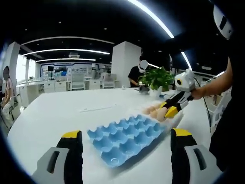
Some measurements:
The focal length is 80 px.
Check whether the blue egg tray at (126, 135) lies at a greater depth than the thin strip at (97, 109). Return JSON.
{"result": false}
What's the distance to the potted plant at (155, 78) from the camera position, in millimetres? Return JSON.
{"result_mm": 746}
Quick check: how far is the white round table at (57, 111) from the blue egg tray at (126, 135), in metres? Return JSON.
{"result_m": 0.392}
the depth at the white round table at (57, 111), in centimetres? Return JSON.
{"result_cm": 32.4}
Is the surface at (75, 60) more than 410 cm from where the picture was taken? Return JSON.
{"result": true}
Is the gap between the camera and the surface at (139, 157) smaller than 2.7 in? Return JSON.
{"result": false}
